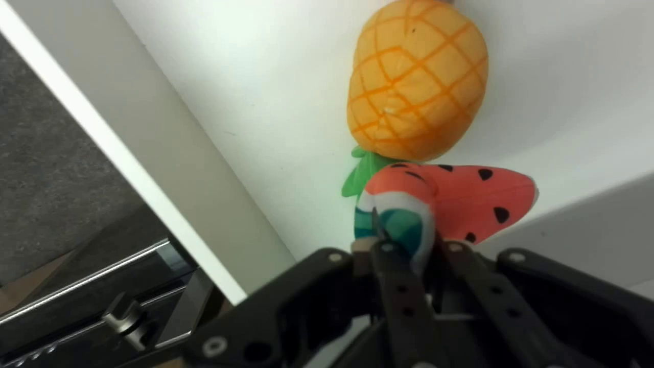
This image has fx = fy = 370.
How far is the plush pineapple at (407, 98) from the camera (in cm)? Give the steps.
Actual size ≈ 7.8 cm
Endpoints: (348, 95), (481, 103)
Size in the image = √((481 - 348)² + (103 - 95)²) = 133 px
Distance = focal length · actual size / size in the image = 370 · 7.8 / 133 = 21.7 cm
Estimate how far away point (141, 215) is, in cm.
100.3
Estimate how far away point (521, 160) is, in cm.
29.5
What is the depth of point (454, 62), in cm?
20.5
